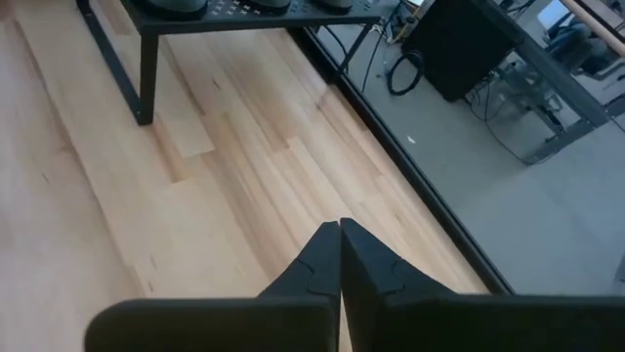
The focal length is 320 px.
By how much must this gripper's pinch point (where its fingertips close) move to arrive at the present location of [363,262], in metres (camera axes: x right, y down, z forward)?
(0.002, 0.001, -0.036)

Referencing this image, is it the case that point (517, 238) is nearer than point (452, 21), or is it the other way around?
point (517, 238)

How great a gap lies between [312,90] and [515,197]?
83.80 inches

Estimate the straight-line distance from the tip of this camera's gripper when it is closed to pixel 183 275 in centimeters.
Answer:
24.8

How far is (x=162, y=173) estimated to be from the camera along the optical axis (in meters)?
0.347

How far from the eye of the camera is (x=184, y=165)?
1.188ft

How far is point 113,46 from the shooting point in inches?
15.98

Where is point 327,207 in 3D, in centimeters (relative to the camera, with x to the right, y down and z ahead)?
(2.3, 3.9, 41.3)

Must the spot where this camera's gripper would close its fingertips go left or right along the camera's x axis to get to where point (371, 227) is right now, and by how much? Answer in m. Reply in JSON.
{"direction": "right", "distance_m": 0.072}

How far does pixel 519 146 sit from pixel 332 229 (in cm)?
292.9

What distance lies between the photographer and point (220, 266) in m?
0.323

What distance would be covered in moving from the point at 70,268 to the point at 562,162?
3327 millimetres

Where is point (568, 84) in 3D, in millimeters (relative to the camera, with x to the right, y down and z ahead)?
(1717, -616, 2077)

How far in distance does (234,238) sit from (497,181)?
88.15 inches

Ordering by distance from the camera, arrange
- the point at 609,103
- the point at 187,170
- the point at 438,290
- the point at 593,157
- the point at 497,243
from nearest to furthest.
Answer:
the point at 438,290 < the point at 187,170 < the point at 497,243 < the point at 609,103 < the point at 593,157

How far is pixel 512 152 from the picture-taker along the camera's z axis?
2404mm

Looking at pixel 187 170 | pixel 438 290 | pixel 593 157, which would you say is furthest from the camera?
pixel 593 157

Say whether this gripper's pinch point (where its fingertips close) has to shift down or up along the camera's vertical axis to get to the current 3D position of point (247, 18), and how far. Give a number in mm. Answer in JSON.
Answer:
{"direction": "up", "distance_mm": 182}

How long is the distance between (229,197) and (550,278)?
2.177m

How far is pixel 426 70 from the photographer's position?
240.7 cm

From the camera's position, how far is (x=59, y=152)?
0.315 m

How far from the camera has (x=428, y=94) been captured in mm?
2348

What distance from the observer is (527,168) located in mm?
2377

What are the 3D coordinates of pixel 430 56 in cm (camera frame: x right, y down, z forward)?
(88.9, -89.5, 232.6)

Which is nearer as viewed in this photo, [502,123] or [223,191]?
[223,191]

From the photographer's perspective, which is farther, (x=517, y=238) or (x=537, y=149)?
(x=537, y=149)

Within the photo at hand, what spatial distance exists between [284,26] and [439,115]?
7.026ft
